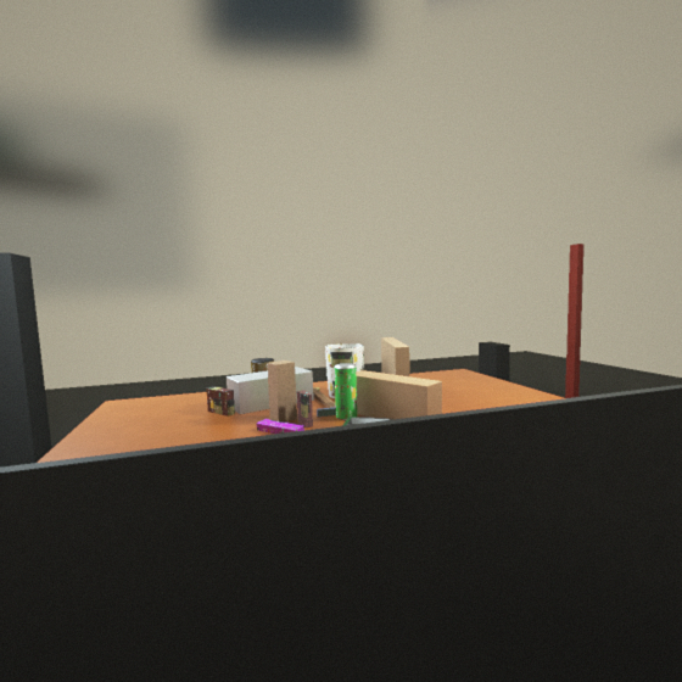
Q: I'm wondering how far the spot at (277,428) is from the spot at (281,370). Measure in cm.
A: about 14 cm
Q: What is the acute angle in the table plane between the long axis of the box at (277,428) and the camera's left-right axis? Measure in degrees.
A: about 32°
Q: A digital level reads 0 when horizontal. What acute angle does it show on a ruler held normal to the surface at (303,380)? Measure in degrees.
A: about 0°
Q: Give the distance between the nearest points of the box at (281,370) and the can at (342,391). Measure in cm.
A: about 10 cm
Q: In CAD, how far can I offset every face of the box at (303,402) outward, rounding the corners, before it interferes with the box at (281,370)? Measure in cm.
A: about 3 cm
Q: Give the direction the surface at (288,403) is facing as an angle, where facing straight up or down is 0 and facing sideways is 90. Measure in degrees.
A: about 90°
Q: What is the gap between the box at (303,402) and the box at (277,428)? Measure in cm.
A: about 3 cm
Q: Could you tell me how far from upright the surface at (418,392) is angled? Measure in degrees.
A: about 0°
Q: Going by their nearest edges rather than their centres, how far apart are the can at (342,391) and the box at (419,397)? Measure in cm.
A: about 1 cm
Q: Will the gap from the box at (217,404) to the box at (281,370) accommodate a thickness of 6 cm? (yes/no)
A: yes
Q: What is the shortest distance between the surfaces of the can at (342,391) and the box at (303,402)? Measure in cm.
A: about 7 cm
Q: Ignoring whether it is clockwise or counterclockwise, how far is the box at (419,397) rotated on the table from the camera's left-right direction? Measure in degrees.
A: about 43°
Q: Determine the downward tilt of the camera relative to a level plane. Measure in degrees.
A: about 6°
